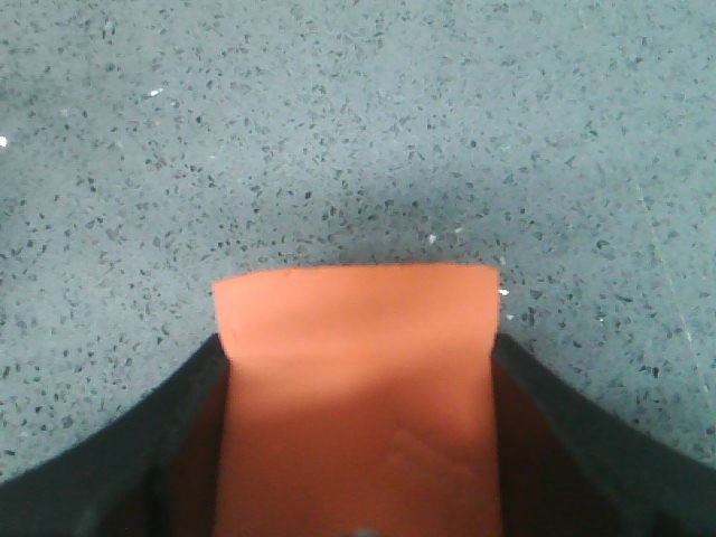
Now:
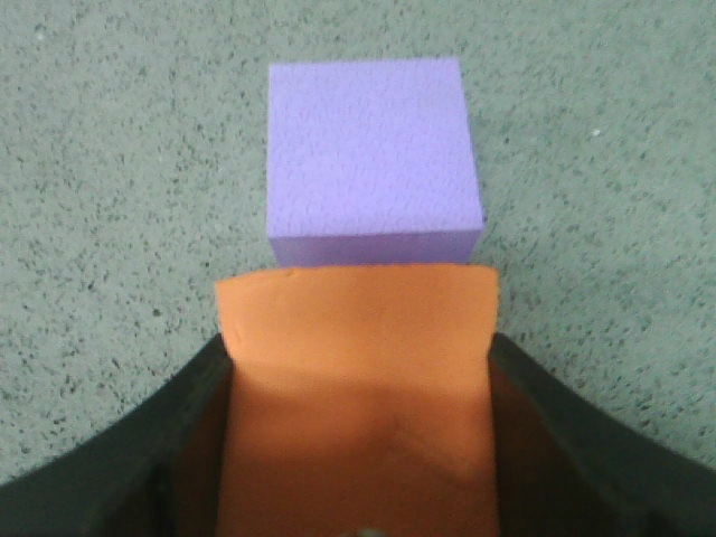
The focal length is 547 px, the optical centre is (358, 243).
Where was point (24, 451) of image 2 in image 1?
out of view
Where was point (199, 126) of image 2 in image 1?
out of view
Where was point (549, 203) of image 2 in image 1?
[75, 192]
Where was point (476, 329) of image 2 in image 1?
moved
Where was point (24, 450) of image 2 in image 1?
out of view
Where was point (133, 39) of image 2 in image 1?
out of view
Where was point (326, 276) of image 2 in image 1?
moved
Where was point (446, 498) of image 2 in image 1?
moved
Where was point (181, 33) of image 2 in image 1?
out of view
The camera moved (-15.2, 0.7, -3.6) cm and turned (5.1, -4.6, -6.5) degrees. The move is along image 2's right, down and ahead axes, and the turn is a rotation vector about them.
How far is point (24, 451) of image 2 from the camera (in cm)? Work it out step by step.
Same point in image 1: out of view, so can't triangulate
Depth ≈ 18.5 cm
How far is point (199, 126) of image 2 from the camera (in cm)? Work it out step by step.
Same point in image 1: out of view, so can't triangulate
Depth ≈ 23.8 cm
